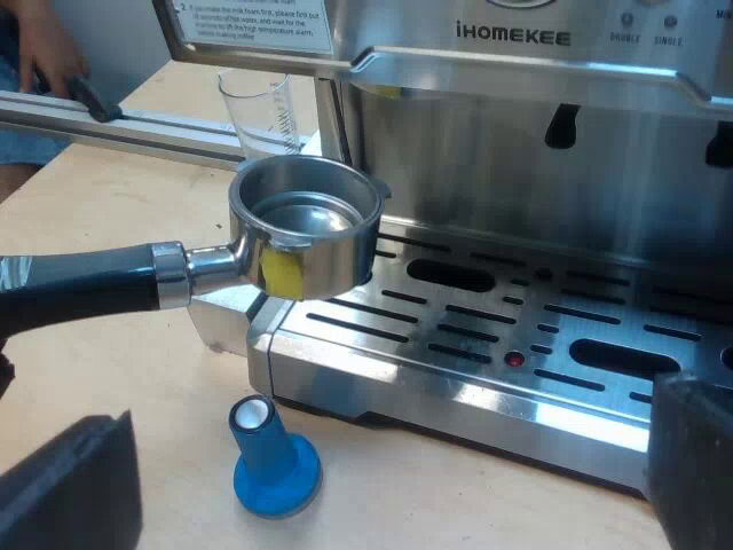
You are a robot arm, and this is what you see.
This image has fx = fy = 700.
Of the two, the spot at (427,109) and the spot at (259,175), the one nearest the camera is the spot at (259,175).
The camera depth at the spot at (652,283) is 40.9cm.
The distance from the camera to the spot at (277,478) is 38.7cm.
The camera depth at the spot at (403,303) is 42.0cm.
From the lens, the spot at (593,277) is about 41.8cm away.
The camera sees the spot at (609,187) at a depth of 39.5cm.
